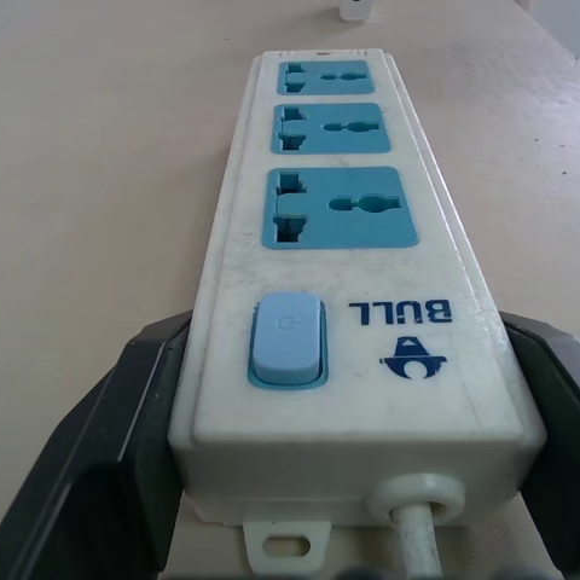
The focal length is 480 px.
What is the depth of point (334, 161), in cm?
12.6
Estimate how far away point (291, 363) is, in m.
0.075
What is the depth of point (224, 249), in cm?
10.3
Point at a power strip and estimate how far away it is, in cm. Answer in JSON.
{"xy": [343, 278], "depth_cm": 9.3}
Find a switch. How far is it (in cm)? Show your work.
Location: (286, 325)
Opposite edges: (254, 339), (320, 339)
Size in pixels = 320 - 254 = 66 px
True size ≈ 1.1 cm
Depth = focal length · true size / size in pixels = 480 · 1.1 / 66 = 8.0 cm
